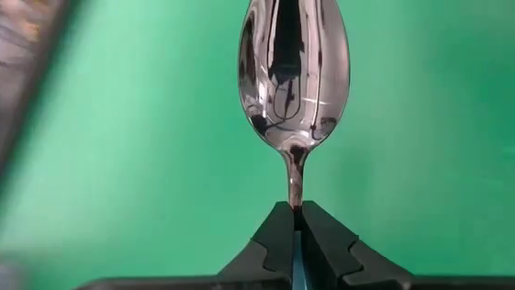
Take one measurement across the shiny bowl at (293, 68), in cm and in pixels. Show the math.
Real size ≈ 3.5 cm
Edges: (241, 104), (345, 104)
Size in the image = 345 - 241 = 104 px
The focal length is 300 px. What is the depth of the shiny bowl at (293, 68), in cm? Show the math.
Distance = focal length * real size / size in the image = 300 * 3.5 / 104 = 10.1 cm
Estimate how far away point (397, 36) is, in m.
0.197
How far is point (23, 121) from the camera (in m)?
0.330
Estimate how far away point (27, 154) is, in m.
0.310
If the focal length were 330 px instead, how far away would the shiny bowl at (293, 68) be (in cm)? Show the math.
Distance = focal length * real size / size in the image = 330 * 3.5 / 104 = 11.1 cm
